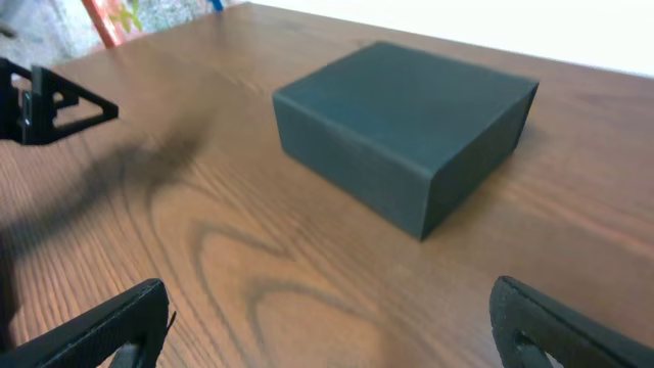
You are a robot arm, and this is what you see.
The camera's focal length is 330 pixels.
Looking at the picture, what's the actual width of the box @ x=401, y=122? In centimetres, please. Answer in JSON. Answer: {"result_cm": 21.1}
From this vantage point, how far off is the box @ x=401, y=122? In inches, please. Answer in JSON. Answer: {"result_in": 11.5}
